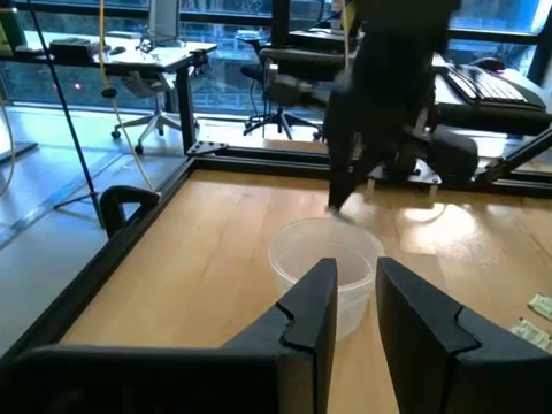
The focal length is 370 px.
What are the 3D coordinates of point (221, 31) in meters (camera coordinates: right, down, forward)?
(-0.449, -1.467, 3.168)

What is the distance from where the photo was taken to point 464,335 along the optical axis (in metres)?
0.059

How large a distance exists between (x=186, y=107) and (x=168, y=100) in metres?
1.126

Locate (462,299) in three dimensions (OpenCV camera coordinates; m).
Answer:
(0.210, 0.104, 0.397)

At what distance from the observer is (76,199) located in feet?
7.190

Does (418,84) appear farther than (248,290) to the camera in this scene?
No

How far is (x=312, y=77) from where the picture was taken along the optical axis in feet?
3.024

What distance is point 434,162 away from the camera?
0.937ft

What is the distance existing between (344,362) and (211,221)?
27.8 cm

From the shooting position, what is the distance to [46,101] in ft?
11.479

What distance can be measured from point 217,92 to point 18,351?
3.342 m

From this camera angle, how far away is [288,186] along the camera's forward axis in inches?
24.43

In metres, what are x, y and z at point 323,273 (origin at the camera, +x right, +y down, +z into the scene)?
(0.012, 0.017, 0.092)

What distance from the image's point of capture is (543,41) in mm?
2800

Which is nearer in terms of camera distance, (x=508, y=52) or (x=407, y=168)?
(x=407, y=168)

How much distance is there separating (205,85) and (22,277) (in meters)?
2.291

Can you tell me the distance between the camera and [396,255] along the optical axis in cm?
46.6

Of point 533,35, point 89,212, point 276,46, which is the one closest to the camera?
point 276,46

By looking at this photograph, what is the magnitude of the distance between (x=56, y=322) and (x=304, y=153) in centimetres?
46.7

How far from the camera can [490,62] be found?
3.987 feet

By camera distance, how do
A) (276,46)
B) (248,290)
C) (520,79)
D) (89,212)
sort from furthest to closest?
(89,212) → (520,79) → (276,46) → (248,290)

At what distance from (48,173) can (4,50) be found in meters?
0.898

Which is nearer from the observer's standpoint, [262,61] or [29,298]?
[262,61]
